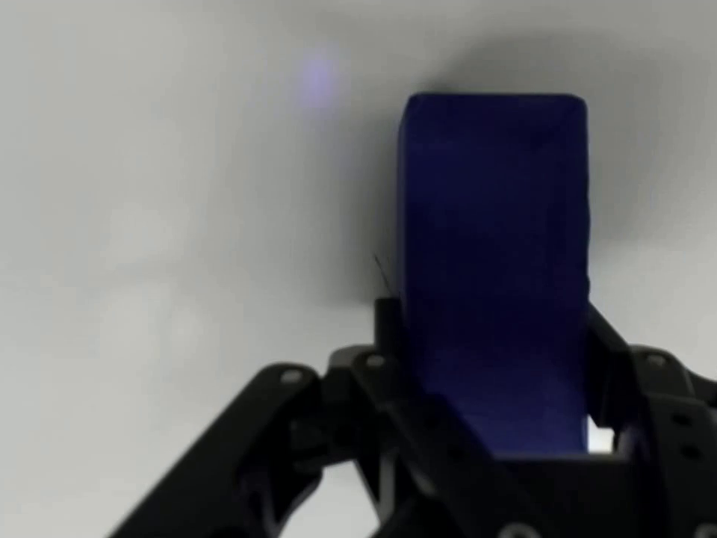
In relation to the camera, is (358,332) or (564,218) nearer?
(564,218)

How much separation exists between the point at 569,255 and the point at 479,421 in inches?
1.95

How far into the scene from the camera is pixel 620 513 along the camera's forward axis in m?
0.082

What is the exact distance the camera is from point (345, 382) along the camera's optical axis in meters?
0.123

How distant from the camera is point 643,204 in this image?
17.2 centimetres

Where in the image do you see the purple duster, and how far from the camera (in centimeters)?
(495, 224), 13.8 centimeters

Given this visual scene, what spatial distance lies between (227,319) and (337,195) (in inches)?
2.10

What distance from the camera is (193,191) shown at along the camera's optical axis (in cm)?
16.8

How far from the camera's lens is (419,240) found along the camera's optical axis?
0.140m

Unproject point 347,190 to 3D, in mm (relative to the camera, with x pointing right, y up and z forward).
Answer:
(-3, 24, 170)

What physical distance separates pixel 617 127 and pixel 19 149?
0.580 ft

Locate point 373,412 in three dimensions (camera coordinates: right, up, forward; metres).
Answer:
(0.003, -0.028, 0.107)

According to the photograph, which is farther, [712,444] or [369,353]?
[369,353]

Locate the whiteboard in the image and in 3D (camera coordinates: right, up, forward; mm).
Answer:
(84,224), at (-82, 13, 168)

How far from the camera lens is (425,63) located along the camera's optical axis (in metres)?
0.160

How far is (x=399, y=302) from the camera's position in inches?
6.14

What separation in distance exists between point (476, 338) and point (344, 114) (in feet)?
0.251

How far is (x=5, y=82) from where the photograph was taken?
0.157 m

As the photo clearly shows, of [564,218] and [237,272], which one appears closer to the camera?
[564,218]
